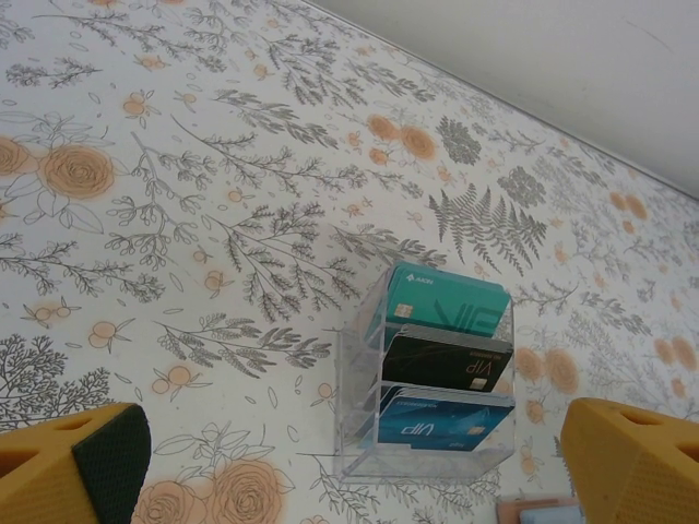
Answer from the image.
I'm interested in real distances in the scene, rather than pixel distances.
What distance is there between the spot at pixel <233, 147> and the spot at pixel <588, 341>?
37.3 centimetres.
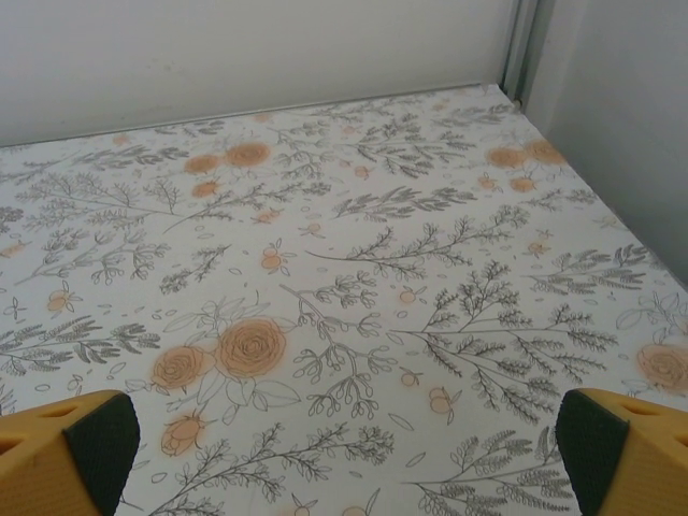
What distance is there between the spot at pixel <126, 458> and the spot at pixel <62, 319>?
21.5 centimetres.
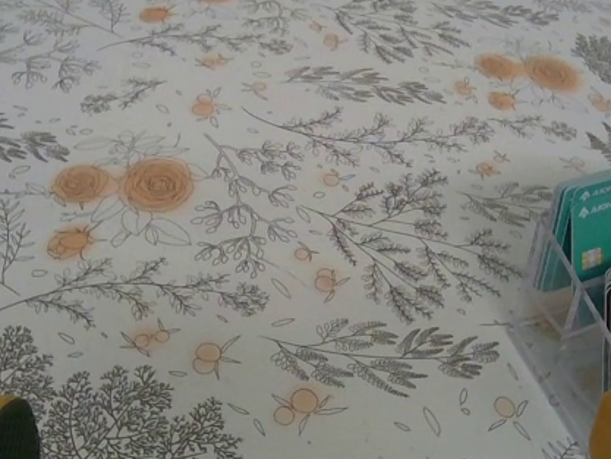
What distance is there between the spot at pixel <428, 298> and the spot at pixel <387, 402>?
6.0 centimetres.
